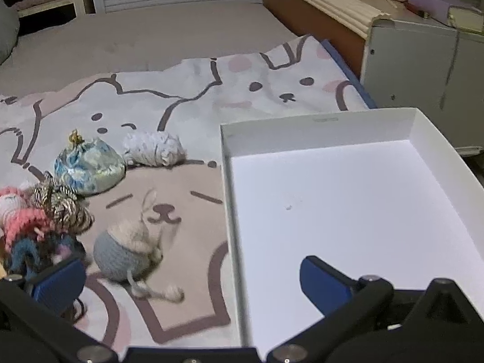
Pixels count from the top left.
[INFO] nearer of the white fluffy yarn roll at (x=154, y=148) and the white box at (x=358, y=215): the white box
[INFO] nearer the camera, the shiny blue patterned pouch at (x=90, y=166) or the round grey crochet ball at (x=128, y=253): the round grey crochet ball
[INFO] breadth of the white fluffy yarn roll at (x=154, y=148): 4.2cm
